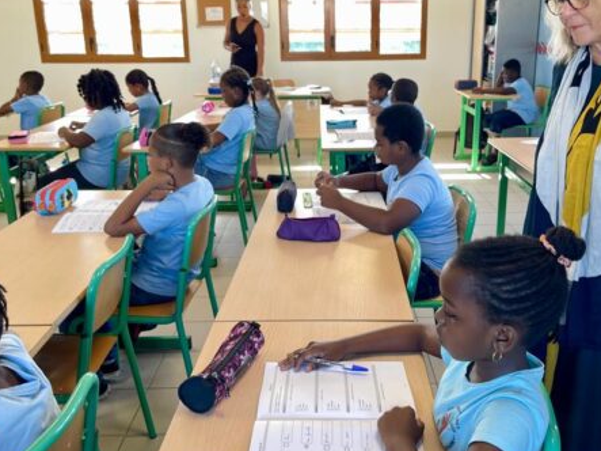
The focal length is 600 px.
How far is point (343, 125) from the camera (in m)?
4.273
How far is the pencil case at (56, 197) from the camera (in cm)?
235.5
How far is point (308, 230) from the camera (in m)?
2.008
